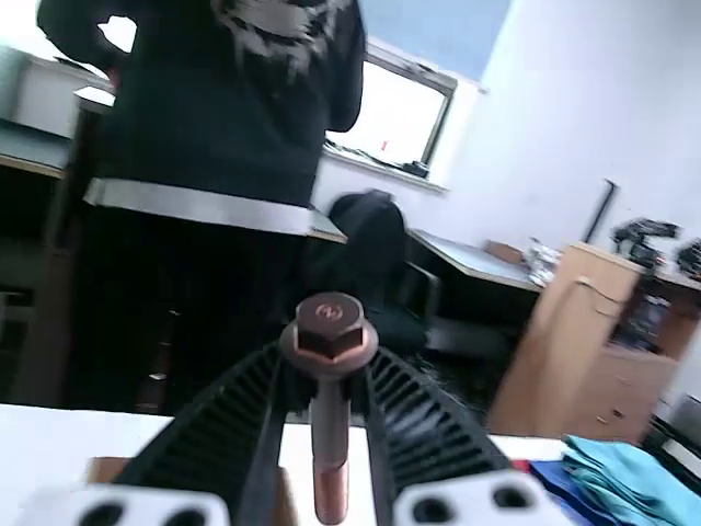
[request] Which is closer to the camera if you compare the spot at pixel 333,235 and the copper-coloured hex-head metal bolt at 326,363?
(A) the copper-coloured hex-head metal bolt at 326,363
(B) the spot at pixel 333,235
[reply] A
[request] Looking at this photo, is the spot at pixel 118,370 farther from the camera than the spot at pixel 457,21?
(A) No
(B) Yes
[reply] A
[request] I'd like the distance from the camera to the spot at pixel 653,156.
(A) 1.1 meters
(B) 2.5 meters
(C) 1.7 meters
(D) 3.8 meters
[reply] B
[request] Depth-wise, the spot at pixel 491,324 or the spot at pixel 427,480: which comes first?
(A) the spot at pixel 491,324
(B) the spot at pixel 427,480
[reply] B
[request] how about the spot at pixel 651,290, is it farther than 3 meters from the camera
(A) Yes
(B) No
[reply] B
